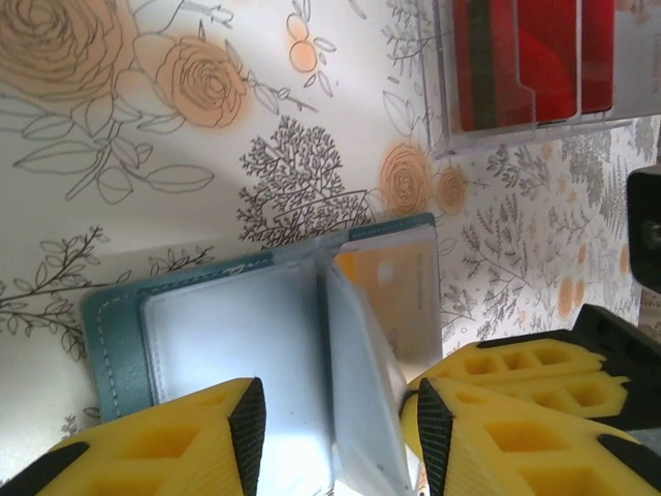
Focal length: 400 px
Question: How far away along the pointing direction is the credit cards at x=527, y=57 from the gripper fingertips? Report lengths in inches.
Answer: In the gripper's forward direction, the gap from the tips to the credit cards at x=527, y=57 measures 5.5 inches.

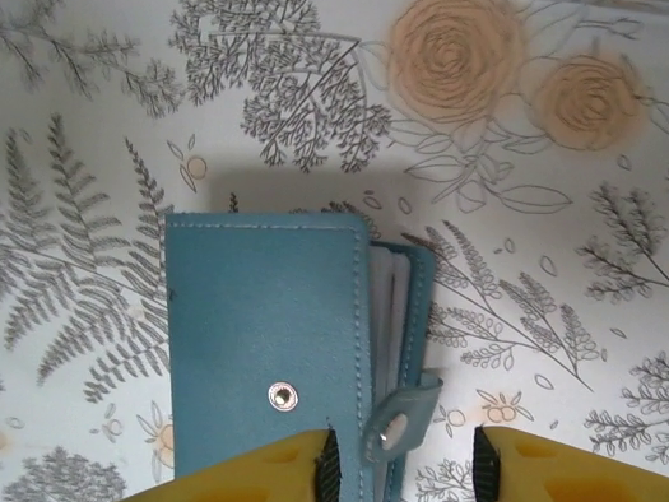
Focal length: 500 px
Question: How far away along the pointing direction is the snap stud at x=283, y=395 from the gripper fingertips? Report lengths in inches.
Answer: In the gripper's forward direction, the gap from the tips to the snap stud at x=283, y=395 measures 1.7 inches.

